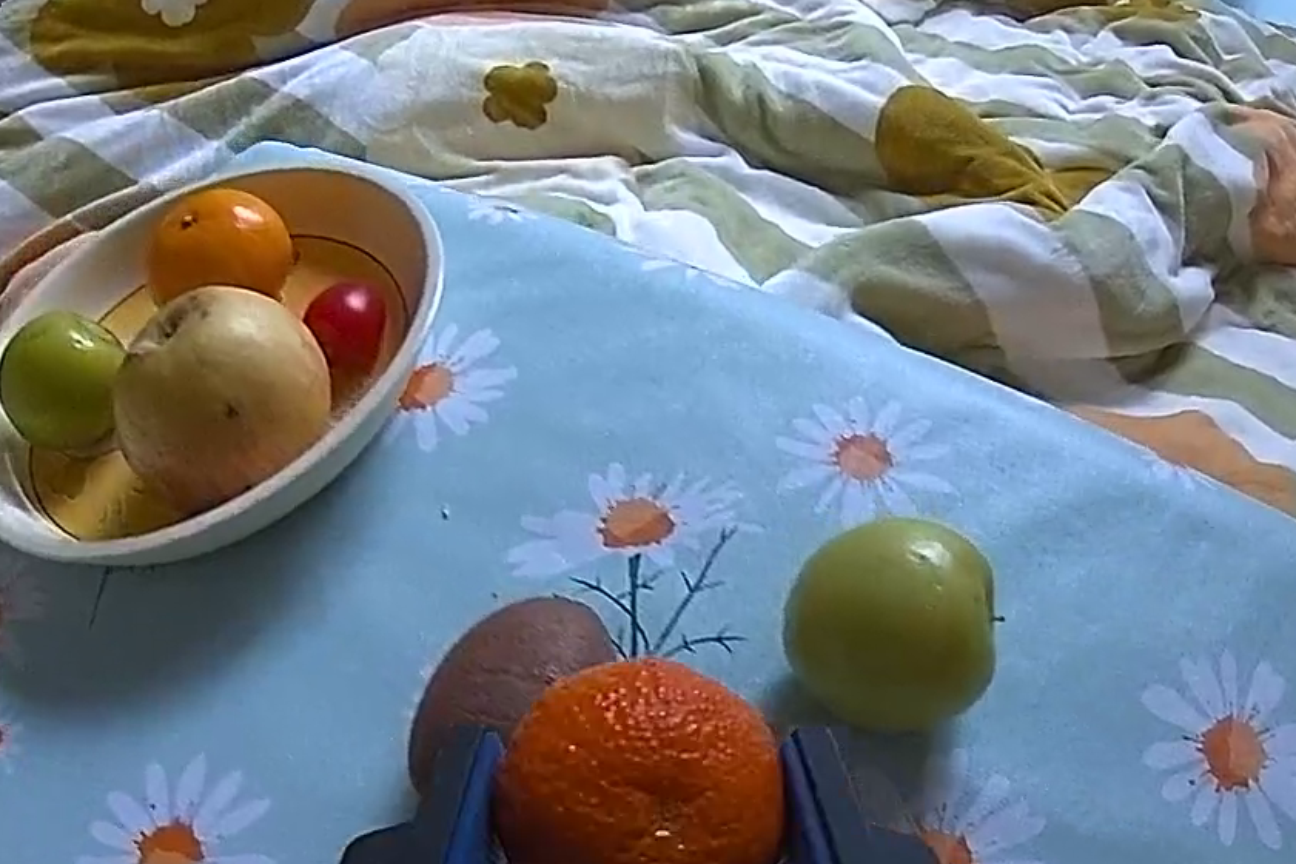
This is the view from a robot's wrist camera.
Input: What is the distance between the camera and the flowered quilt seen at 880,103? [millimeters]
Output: About 655mm
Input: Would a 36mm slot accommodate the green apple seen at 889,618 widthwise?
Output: No
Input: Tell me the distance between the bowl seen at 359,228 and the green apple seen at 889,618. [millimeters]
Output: About 267mm
